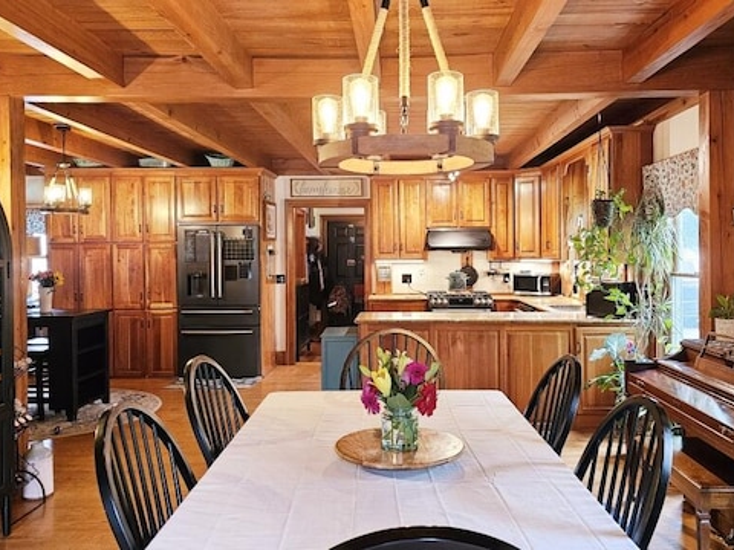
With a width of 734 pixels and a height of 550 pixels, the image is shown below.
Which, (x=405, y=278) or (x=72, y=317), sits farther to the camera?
(x=405, y=278)

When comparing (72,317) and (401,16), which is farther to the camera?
(72,317)

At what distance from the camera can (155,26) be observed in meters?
3.17

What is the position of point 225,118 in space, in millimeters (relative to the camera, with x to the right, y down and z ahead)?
(-1218, -1353, 5464)

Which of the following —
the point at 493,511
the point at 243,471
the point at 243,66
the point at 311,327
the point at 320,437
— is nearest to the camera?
the point at 493,511

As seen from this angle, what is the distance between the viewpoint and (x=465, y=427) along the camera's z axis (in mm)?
2318

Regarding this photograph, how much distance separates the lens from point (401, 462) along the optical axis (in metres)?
1.86

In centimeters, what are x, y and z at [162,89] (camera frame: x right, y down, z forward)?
(-119, -108, 369)

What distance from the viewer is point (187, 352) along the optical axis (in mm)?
6890

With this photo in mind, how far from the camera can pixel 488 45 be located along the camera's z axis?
3472 mm

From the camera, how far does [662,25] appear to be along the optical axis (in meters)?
3.01

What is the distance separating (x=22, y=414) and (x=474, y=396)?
8.55 ft

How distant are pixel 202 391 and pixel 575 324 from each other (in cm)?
310

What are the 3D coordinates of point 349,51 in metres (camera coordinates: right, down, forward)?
(-0.10, -1.26, 3.54)

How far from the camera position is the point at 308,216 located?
10.1 m

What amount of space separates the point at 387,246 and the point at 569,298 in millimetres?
2247

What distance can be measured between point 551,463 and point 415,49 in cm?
251

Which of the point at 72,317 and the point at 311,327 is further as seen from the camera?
the point at 311,327

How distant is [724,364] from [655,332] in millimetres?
1434

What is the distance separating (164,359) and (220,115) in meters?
2.99

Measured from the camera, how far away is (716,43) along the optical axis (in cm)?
336

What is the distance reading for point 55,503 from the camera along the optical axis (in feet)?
11.8

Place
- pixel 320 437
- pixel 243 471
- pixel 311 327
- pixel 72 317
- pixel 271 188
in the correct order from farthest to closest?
pixel 311 327 → pixel 271 188 → pixel 72 317 → pixel 320 437 → pixel 243 471
